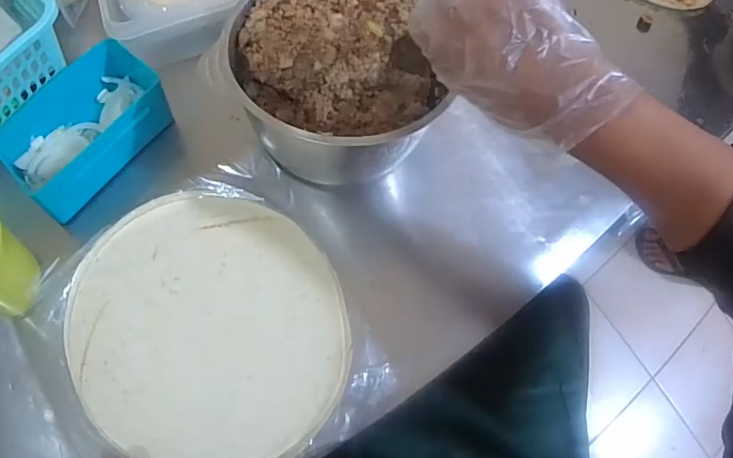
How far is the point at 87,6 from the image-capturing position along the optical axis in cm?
48.2

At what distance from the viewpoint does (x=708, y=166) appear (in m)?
0.223

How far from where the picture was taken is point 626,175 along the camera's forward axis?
24.2 cm

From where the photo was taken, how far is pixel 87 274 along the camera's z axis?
366 mm

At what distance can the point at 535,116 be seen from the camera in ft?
0.819

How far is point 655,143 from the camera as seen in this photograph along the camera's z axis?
228 millimetres

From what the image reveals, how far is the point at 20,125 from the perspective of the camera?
1.273ft

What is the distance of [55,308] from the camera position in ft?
1.167
